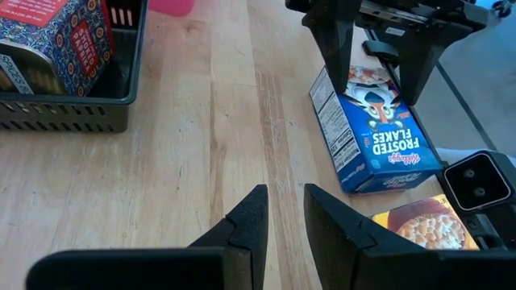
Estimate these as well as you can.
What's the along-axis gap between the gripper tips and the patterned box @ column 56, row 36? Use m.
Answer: approx. 0.073 m
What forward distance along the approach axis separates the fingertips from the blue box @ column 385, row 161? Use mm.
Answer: approx. 93 mm
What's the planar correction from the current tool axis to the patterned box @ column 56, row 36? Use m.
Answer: left 0.134 m / up 0.065 m
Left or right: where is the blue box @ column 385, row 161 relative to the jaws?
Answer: right
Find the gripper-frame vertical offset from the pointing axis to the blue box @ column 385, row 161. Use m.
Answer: down 0.025 m
